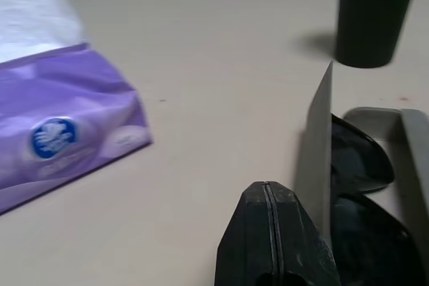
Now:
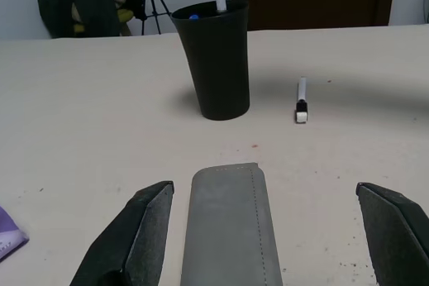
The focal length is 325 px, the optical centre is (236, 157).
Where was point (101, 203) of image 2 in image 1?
[227, 123]
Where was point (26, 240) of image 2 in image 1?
[151, 142]
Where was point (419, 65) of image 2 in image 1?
out of view
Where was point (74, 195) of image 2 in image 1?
[198, 110]
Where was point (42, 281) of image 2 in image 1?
[168, 183]
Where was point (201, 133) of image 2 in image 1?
[336, 76]
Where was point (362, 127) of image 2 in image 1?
out of view
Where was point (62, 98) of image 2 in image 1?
[180, 24]
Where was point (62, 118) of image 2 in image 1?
[181, 41]
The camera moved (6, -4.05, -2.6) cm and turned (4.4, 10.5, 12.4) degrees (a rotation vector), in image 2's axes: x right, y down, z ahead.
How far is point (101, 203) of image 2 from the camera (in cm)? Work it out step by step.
Match in image 1: (227, 123)
Lens distortion: small
With the camera's turn undone = (227, 123) rotated by (-4.4, -10.5, -12.4) degrees = (162, 157)
Parallax in x = 162 - 101 = 61 px
Pixels from centre = 162 - 236 = -74 px
Depth = (focal length · move right - pixels from centre · move ahead) / parallax = (325 · 6 - (-74) · (-2.6)) / 61 = (1950 - 192.4) / 61 = 1757.6 / 61 = 28.8 cm
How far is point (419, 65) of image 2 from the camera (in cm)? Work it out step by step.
Match in image 1: out of view, so can't triangulate
Estimated depth ≈ 42.3 cm
